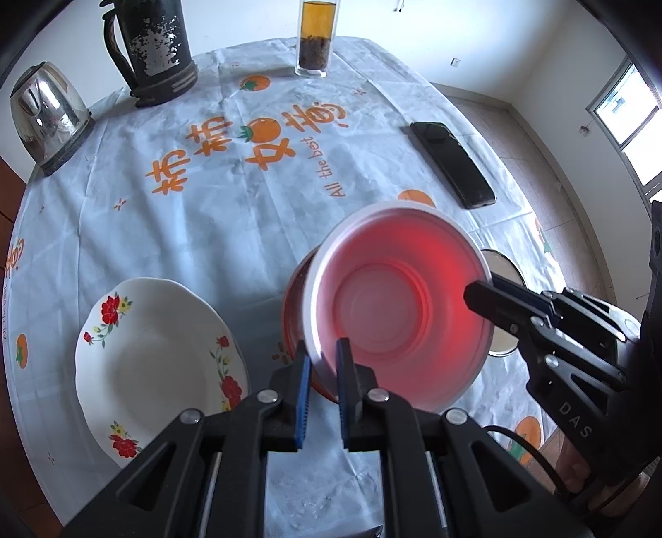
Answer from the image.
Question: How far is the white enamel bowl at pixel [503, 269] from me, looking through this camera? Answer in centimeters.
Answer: about 22.1 centimeters

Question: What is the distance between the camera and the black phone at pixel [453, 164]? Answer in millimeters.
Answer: about 299 millimeters

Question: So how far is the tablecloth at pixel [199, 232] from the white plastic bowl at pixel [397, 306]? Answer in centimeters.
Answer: about 20.3 centimeters

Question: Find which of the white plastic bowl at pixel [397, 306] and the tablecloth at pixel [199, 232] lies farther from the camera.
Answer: the tablecloth

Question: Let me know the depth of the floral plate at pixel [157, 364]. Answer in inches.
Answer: about 7.0 inches

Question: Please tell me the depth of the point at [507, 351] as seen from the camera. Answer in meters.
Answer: about 0.187 meters

